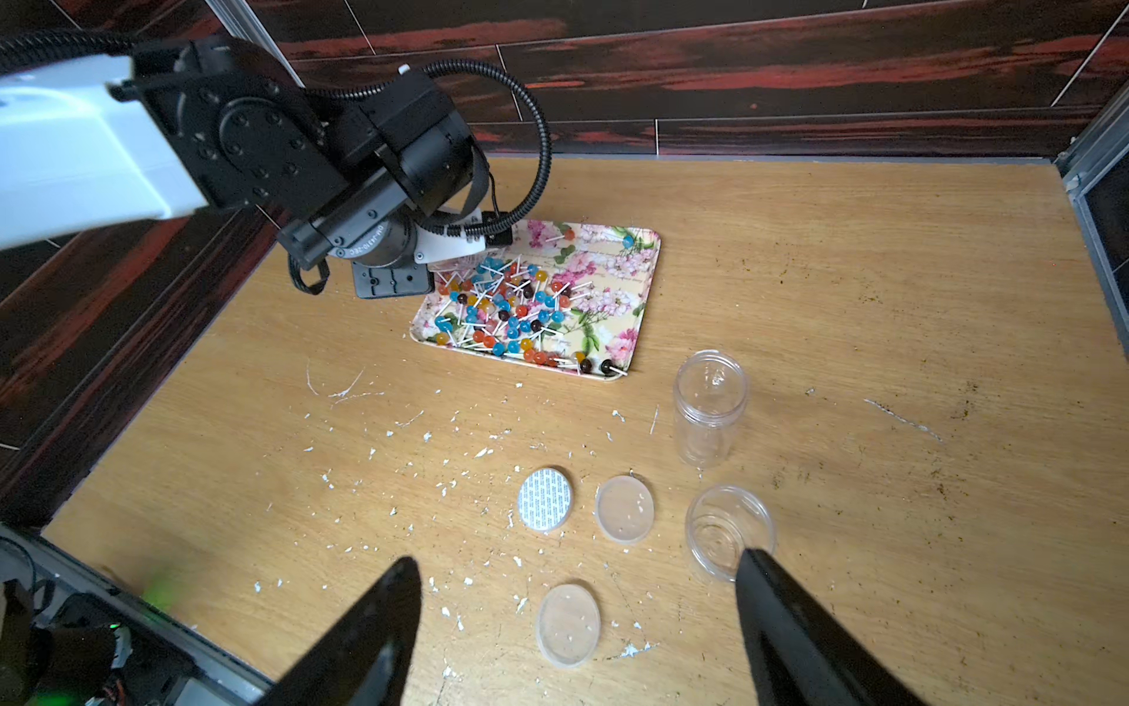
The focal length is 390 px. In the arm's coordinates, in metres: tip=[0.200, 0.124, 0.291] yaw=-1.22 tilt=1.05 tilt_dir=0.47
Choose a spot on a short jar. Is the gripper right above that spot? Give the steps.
Short jar: pixel (727, 533)
Going straight down, the gripper lands at: (642, 610)
Error right in the image: about 0.078 m
Error up in the image: about 0.056 m
Image right, in the arm's axes = (cos(yaw), sin(yaw)) = (cos(-1.22), sin(-1.22)) = (0.344, -0.939)
Image up, in the arm's axes = (-sin(yaw), cos(yaw)) = (0.939, 0.344)
Move = error right * image right + error up * image up = 0.078 * (0.344, -0.939) + 0.056 * (0.939, 0.344) = (0.079, -0.054) m
New position = tip + move = (0.200, 0.124) + (0.079, -0.054) = (0.279, 0.070) m
Distance to move = sqrt(0.079^2 + (-0.054)^2) = 0.096 m
Lined up (within 0.02 m)? 0.096 >= 0.02, so no
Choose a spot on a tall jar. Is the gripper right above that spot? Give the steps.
Tall jar: pixel (708, 403)
Going straight down, the gripper lands at: (642, 610)
Error right in the image: about 0.065 m
Error up in the image: about 0.122 m
Image right, in the arm's axes = (cos(yaw), sin(yaw)) = (cos(-1.22), sin(-1.22)) = (0.344, -0.939)
Image up, in the arm's axes = (-sin(yaw), cos(yaw)) = (0.939, 0.344)
Move = error right * image right + error up * image up = 0.065 * (0.344, -0.939) + 0.122 * (0.939, 0.344) = (0.137, -0.019) m
New position = tip + move = (0.200, 0.124) + (0.137, -0.019) = (0.337, 0.105) m
Distance to move = sqrt(0.137^2 + (-0.019)^2) = 0.138 m
Lined up (within 0.02 m)? 0.138 >= 0.02, so no
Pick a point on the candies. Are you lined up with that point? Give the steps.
Candies: pixel (506, 312)
Going straight down, the gripper lands at: (642, 610)
Error right in the image: about -0.147 m
Error up in the image: about 0.306 m
Image right, in the arm's axes = (cos(yaw), sin(yaw)) = (cos(-1.22), sin(-1.22)) = (0.344, -0.939)
Image up, in the arm's axes = (-sin(yaw), cos(yaw)) = (0.939, 0.344)
Move = error right * image right + error up * image up = -0.147 * (0.344, -0.939) + 0.306 * (0.939, 0.344) = (0.237, 0.243) m
New position = tip + move = (0.200, 0.124) + (0.237, 0.243) = (0.437, 0.367) m
Distance to move = sqrt(0.237^2 + 0.243^2) = 0.339 m
Lined up (within 0.02 m)? 0.339 >= 0.02, so no
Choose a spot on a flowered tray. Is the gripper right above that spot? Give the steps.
Flowered tray: pixel (638, 306)
Going straight down, the gripper lands at: (642, 610)
Error right in the image: about 0.021 m
Error up in the image: about 0.290 m
Image right, in the arm's axes = (cos(yaw), sin(yaw)) = (cos(-1.22), sin(-1.22)) = (0.344, -0.939)
Image up, in the arm's axes = (-sin(yaw), cos(yaw)) = (0.939, 0.344)
Move = error right * image right + error up * image up = 0.021 * (0.344, -0.939) + 0.290 * (0.939, 0.344) = (0.280, 0.080) m
New position = tip + move = (0.200, 0.124) + (0.280, 0.080) = (0.480, 0.204) m
Distance to move = sqrt(0.280^2 + 0.080^2) = 0.291 m
Lined up (within 0.02 m)? 0.291 >= 0.02, so no
